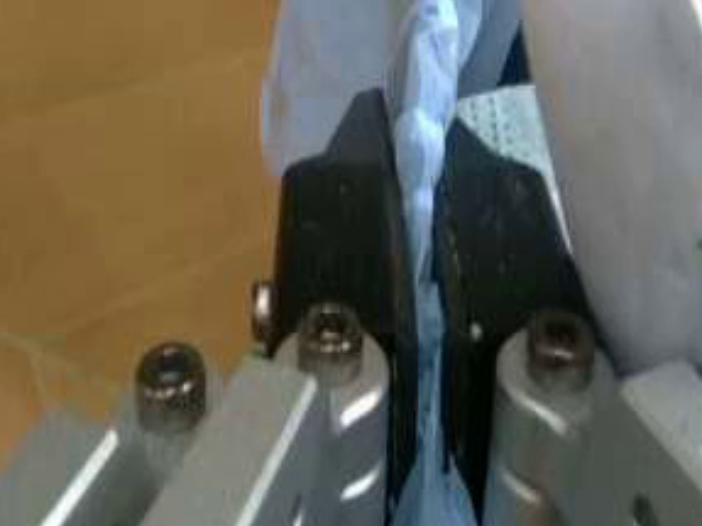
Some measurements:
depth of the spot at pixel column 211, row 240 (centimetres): 62.9
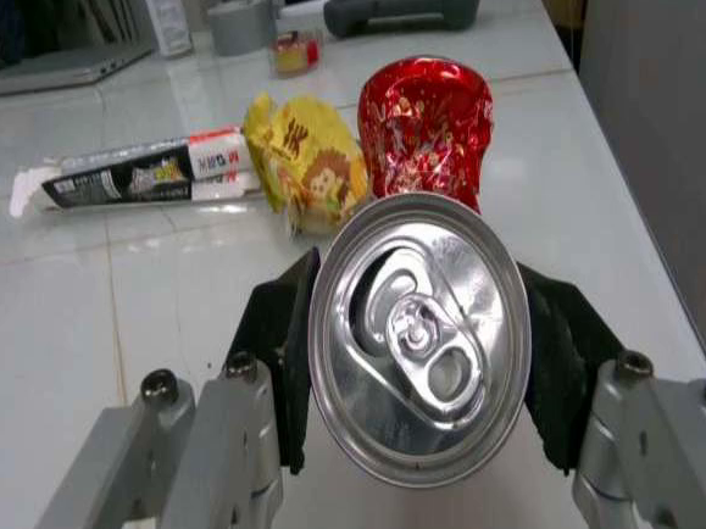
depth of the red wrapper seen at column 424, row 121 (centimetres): 13.2
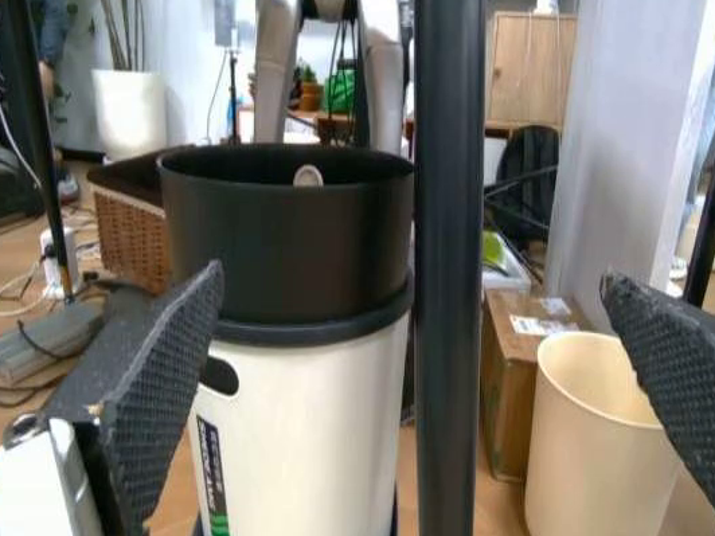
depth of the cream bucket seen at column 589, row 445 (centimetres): 57.7
